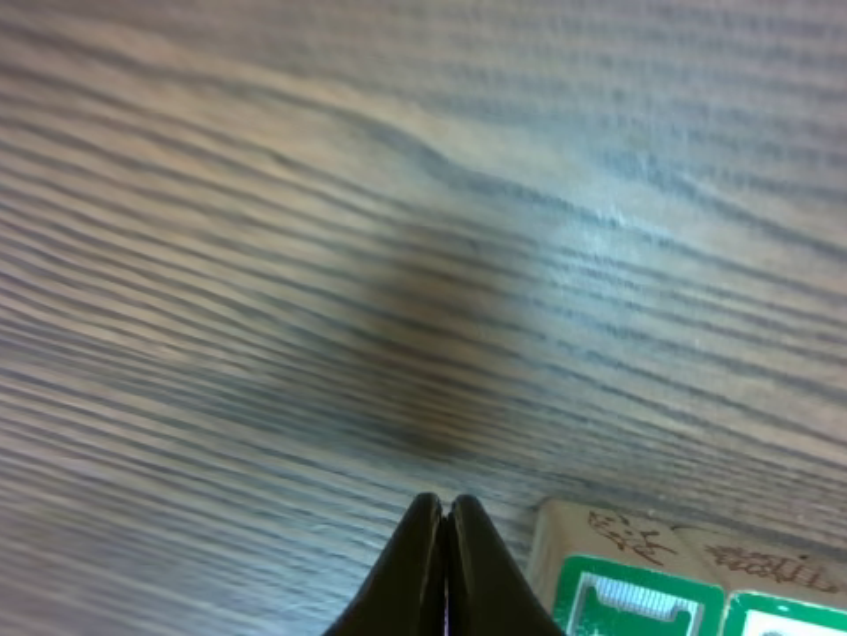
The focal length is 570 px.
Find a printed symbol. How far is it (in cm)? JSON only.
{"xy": [611, 523], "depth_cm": 12.1}
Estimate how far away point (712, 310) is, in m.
0.129
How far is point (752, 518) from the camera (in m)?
0.129
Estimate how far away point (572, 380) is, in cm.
13.0
